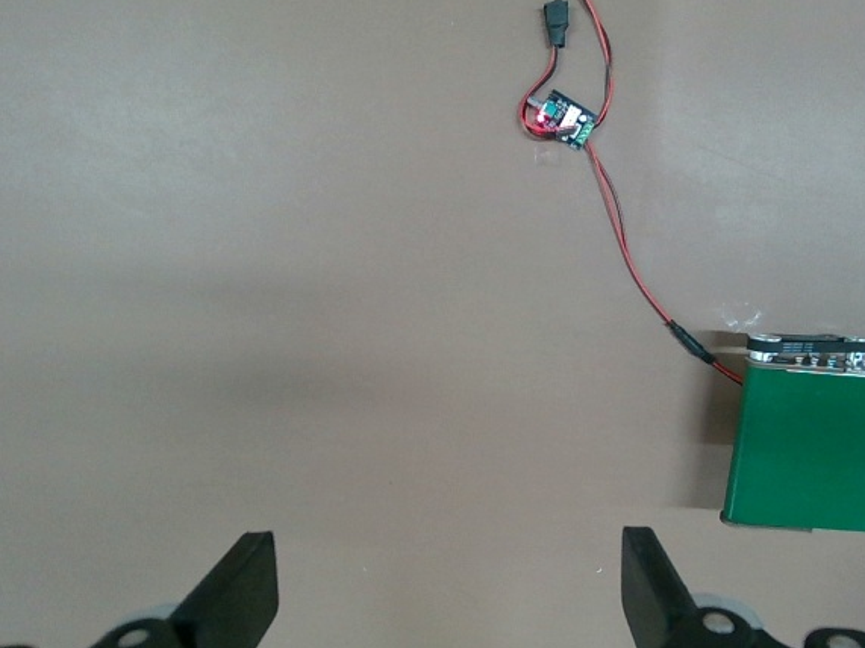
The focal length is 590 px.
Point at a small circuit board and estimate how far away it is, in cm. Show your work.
Position in the image: (561, 114)
Endpoints: (541, 105), (589, 134)
Span in pixels = √((589 - 541)² + (134 - 105)²) = 56 px
Physical span ≈ 5.1 cm
Depth = focal length × physical span / span in pixels = 590 × 5.1 / 56 = 53.7 cm
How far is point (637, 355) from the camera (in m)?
0.582
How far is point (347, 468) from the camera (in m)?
0.606
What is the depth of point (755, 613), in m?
0.633
